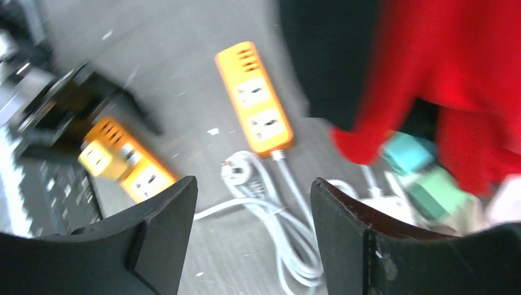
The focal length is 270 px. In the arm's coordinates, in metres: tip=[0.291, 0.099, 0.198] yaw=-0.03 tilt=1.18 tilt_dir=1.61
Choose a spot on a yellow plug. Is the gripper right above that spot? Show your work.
Yellow plug: pixel (259, 110)
Where the gripper would land: (276, 209)
Gap right in the picture ≈ -0.017 m
Gap up in the picture ≈ 0.119 m
Picture right, in the arm's axes = (cos(yaw), sin(yaw)) = (cos(-0.03), sin(-0.03)) = (1.000, -0.030)
Picture up, in the arm's axes = (-sin(yaw), cos(yaw)) = (0.030, 1.000)
Move = gap right * picture right + gap up * picture up = -0.017 * (1.000, -0.030) + 0.119 * (0.030, 1.000) = (-0.013, 0.120) m
New position = tip + move = (0.291, 0.099) + (-0.013, 0.120) = (0.278, 0.219) m
Distance to move = sqrt((-0.013)^2 + 0.120^2) = 0.121 m
Lined up (within 0.02 m)? 0.121 >= 0.02, so no
